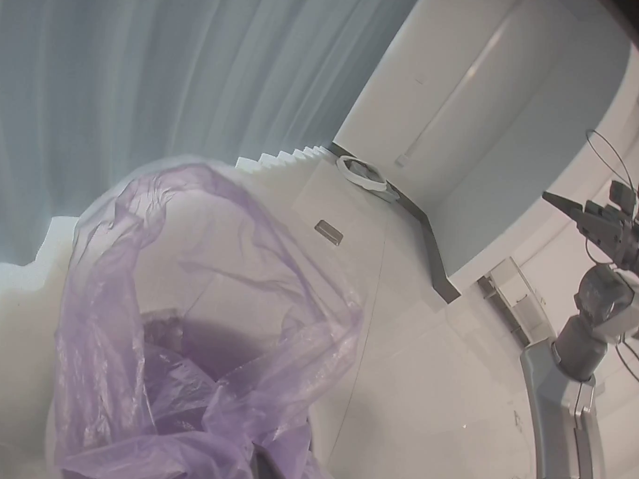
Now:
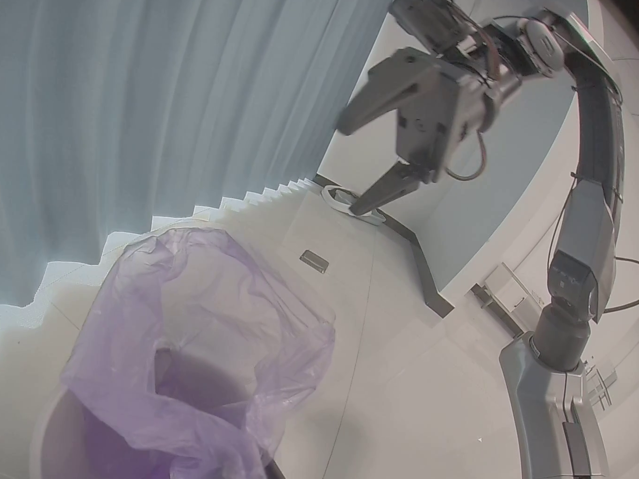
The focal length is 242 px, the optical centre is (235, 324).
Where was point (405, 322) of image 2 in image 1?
[413, 304]
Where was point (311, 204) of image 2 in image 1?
[324, 172]
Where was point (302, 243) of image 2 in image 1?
[316, 211]
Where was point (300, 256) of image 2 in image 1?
[315, 225]
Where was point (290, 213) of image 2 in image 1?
[305, 180]
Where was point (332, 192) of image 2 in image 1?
[347, 162]
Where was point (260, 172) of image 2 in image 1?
[278, 134]
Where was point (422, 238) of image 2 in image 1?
[434, 221]
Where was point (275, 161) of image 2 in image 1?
[294, 124]
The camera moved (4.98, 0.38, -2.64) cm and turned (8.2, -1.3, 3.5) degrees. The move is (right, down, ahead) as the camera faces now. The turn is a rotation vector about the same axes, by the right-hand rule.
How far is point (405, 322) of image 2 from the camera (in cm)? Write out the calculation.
Same point in image 1: (413, 304)
Lens distortion: too large to triangulate
Depth ≈ 91.4 cm
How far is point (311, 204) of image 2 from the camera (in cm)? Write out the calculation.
Same point in image 1: (324, 172)
Lens distortion: too large to triangulate
Depth ≈ 147.7 cm
